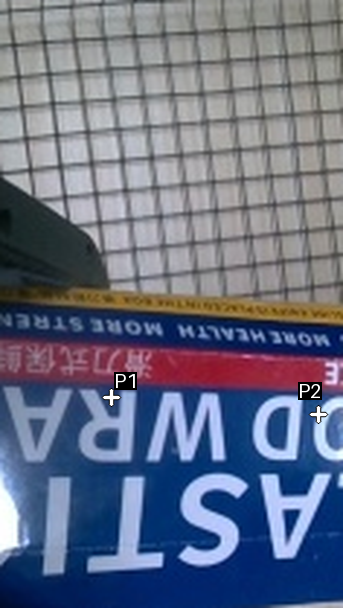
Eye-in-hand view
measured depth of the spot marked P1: 0.08 m
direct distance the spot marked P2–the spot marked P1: 0.03 m
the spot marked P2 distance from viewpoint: 0.10 m
